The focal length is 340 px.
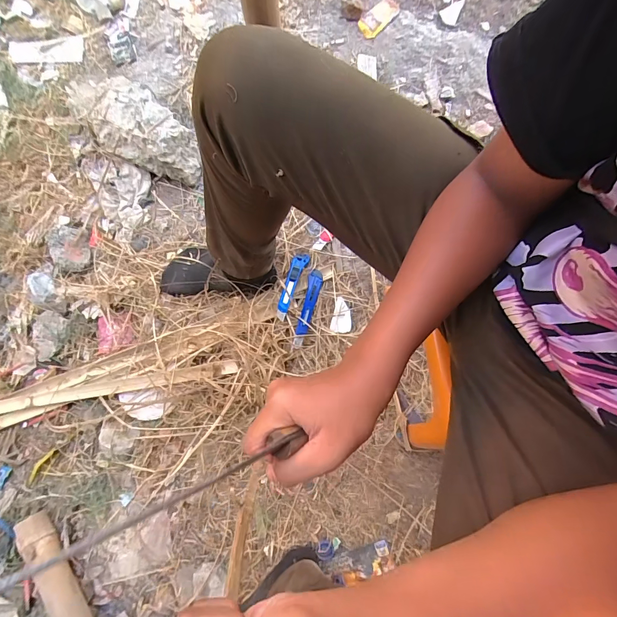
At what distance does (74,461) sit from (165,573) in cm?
26.6

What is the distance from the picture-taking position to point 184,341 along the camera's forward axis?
691 mm

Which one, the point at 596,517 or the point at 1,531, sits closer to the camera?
the point at 596,517

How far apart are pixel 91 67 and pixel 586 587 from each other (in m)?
1.254

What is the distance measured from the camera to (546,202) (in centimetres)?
28.7

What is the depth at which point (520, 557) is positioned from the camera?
0.736ft

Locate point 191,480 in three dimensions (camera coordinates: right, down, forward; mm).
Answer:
(-216, 318, 638)

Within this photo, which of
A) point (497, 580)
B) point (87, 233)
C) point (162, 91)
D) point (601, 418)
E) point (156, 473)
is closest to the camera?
point (497, 580)

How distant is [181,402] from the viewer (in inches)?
26.02

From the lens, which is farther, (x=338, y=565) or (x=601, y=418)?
(x=338, y=565)

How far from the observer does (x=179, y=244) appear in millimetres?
750

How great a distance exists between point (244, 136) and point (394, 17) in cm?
81.4

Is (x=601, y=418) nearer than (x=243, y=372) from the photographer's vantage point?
Yes

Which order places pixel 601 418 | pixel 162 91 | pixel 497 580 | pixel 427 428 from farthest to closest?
1. pixel 162 91
2. pixel 427 428
3. pixel 601 418
4. pixel 497 580

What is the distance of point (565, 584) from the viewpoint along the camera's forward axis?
0.213 meters

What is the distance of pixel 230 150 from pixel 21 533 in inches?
28.78

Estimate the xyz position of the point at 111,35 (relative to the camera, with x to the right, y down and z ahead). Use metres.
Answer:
(-0.508, -0.703, 0.887)

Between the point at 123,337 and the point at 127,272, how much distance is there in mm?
140

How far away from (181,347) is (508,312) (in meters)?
0.580

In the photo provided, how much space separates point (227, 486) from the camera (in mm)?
636

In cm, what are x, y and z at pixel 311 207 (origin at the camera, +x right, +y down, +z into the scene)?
(0.4, -10.9, 37.0)

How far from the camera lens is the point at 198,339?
688mm

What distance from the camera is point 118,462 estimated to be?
0.646 meters
